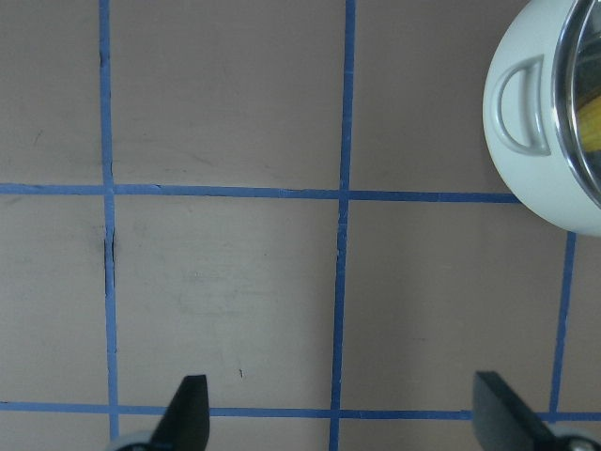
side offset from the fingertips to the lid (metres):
right: 0.18
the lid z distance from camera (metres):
0.30
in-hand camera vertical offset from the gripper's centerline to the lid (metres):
up: 0.17
